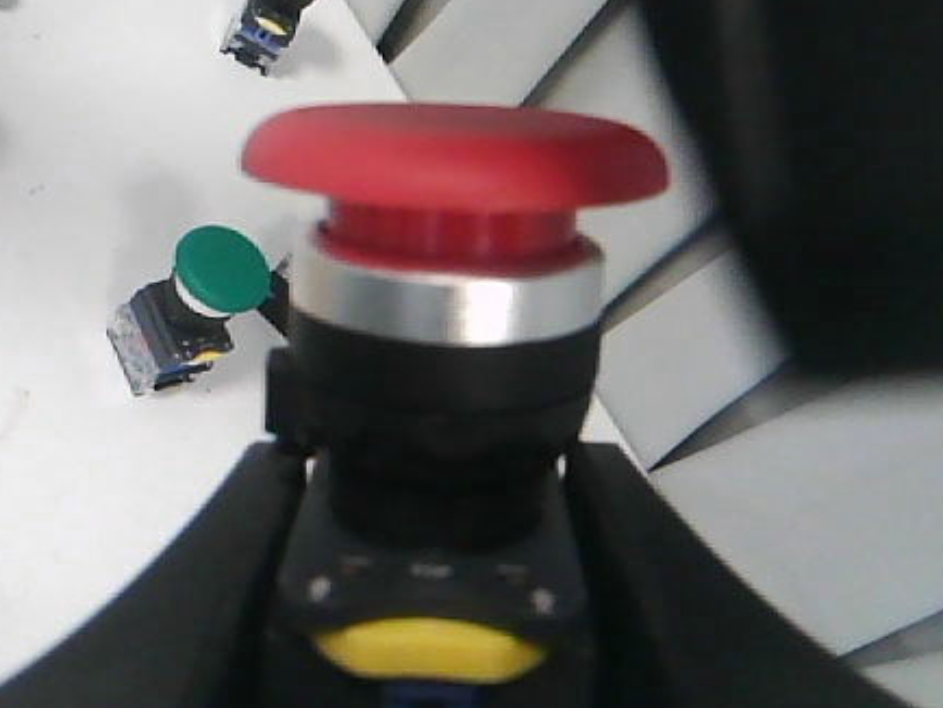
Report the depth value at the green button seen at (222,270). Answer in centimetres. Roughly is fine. 41 centimetres.
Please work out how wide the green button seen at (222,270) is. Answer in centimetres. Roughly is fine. 4 centimetres.
